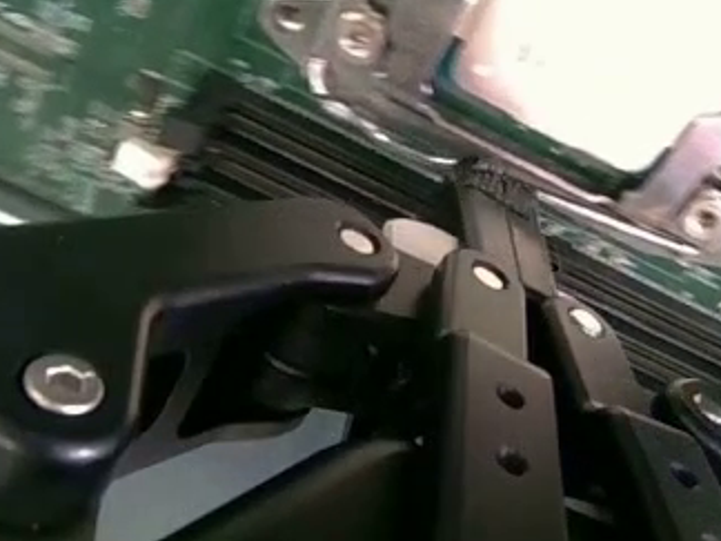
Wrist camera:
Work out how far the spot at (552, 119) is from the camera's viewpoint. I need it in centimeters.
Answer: 14.7 cm from the camera.
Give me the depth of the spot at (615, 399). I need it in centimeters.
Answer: 11.2 cm, roughly.
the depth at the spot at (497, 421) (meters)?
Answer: The camera is 0.089 m from the spot at (497, 421).
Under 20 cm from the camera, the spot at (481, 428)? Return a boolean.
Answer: True
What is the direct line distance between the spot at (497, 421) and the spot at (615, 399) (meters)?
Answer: Close to 0.029 m.
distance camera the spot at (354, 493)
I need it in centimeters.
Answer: Estimated at 8.3 cm.
